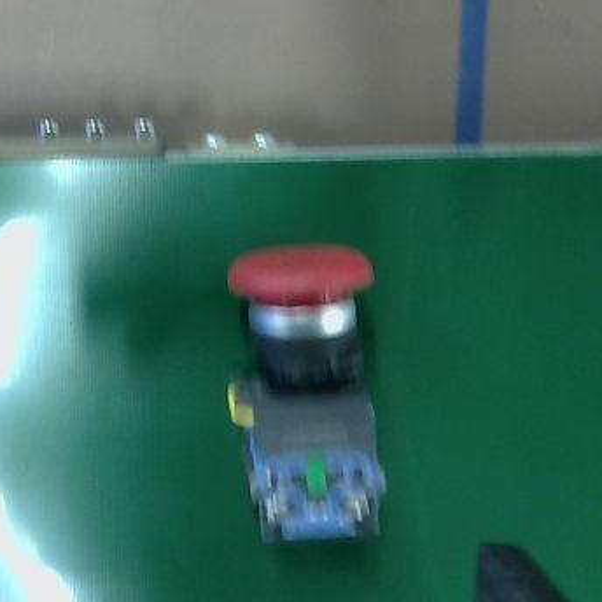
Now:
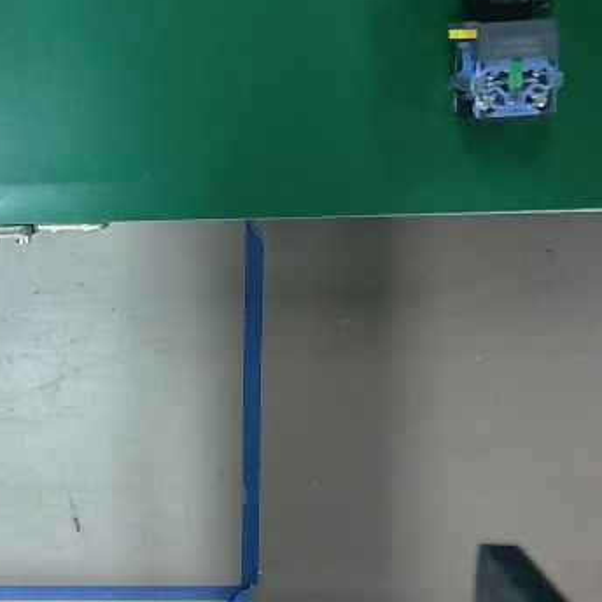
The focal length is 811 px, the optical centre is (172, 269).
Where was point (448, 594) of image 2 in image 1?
out of view
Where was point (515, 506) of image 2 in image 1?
out of view
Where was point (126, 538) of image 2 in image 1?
out of view
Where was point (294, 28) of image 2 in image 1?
[552, 356]
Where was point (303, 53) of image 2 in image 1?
[564, 388]
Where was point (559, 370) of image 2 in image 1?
out of view
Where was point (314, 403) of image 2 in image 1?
out of view
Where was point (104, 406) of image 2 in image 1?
out of view
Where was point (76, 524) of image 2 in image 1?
out of view
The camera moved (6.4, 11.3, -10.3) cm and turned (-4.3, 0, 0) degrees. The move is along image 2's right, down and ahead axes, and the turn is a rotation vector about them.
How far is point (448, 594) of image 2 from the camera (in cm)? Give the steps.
Match in image 1: out of view, so can't triangulate
Depth by eye: about 48.0 cm
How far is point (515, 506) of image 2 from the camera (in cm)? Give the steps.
Match in image 1: out of view, so can't triangulate
Depth by eye: about 46.9 cm
